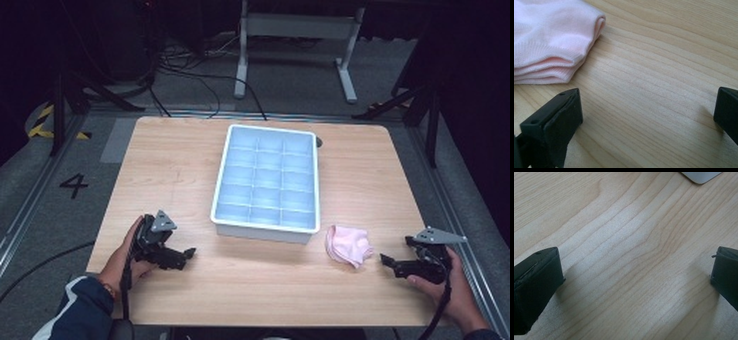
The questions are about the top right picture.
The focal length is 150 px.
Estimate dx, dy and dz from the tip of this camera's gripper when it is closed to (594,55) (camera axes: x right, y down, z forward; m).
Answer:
(-0.042, -0.030, 0.014)

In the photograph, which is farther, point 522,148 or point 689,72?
point 689,72

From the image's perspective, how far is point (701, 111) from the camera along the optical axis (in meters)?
0.101

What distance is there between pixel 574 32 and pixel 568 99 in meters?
0.065

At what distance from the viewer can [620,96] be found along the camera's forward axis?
0.357 feet

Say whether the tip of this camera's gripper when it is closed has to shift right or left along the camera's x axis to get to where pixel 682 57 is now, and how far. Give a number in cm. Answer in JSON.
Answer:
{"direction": "right", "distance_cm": 3.0}

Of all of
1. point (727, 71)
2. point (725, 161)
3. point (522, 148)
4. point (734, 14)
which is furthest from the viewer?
point (734, 14)

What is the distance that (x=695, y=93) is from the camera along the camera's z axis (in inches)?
4.22

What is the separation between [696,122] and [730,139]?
23 millimetres

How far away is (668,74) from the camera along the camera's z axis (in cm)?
11.5

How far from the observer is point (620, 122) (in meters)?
0.101

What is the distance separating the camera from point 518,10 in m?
0.126

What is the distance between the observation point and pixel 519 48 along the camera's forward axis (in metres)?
0.108

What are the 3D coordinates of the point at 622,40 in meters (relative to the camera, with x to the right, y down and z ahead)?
(-0.003, -0.037, 0.132)

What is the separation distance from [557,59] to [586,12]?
41mm

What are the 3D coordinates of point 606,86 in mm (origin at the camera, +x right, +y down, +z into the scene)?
(-14, 2, 113)

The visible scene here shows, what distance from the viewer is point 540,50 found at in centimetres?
11.0

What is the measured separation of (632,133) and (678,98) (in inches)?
1.59

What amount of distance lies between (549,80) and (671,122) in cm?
9.2

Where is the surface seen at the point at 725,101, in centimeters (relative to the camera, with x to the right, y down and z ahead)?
(5.2, 0.9, 7.6)

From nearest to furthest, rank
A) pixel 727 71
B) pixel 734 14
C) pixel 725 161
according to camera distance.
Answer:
1. pixel 725 161
2. pixel 727 71
3. pixel 734 14

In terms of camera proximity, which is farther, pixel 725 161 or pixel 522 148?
pixel 725 161

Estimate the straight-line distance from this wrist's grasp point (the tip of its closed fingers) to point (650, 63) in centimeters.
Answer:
2.5

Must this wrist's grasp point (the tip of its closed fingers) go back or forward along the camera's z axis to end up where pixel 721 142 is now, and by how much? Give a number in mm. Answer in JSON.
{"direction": "back", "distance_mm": 19}

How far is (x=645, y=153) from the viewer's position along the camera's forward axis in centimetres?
9.2

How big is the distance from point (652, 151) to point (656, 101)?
0.033 m

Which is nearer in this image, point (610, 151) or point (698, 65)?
point (610, 151)
